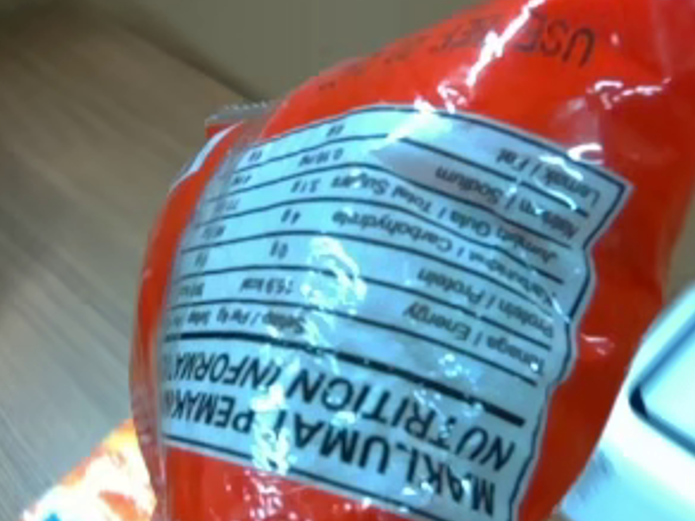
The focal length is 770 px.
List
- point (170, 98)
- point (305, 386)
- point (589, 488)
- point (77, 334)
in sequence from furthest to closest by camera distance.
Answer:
point (170, 98), point (77, 334), point (589, 488), point (305, 386)

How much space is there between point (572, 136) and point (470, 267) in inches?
0.59

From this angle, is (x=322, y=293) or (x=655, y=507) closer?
(x=322, y=293)

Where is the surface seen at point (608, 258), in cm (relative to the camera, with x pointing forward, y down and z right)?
(7.0, 0.0, 2.3)

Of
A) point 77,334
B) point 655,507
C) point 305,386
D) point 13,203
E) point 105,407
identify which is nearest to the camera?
point 305,386

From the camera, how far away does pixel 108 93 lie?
0.688 metres

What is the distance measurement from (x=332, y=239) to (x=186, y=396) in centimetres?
1.9

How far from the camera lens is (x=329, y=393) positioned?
6.3 cm

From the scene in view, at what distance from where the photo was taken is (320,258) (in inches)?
2.68

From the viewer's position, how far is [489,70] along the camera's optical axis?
71 mm

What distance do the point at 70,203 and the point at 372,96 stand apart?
1.705ft

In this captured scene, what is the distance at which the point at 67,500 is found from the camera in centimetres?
32.8

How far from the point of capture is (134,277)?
0.494 meters

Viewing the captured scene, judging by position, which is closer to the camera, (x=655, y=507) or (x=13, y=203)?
(x=655, y=507)

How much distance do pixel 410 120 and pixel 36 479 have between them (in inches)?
14.14

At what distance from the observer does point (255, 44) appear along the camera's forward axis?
2.221 feet

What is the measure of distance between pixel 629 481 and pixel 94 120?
512 mm

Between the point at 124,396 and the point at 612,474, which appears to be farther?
the point at 124,396

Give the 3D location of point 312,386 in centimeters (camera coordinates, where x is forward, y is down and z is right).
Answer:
(6.3, 1.0, -0.3)

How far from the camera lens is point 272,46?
0.662 m

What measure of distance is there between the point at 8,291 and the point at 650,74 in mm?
474

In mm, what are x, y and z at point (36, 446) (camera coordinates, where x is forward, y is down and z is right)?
(386, 95, -159)

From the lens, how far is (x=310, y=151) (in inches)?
2.93
